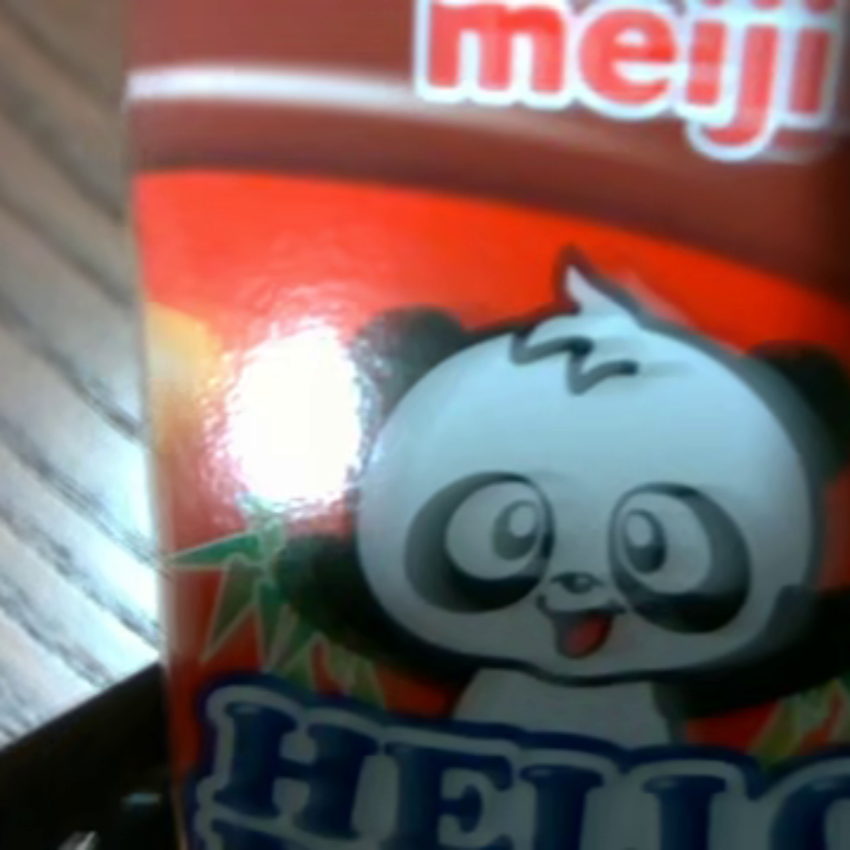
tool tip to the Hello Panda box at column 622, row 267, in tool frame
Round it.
0.01 m right, then 0.06 m up, then 0.02 m back

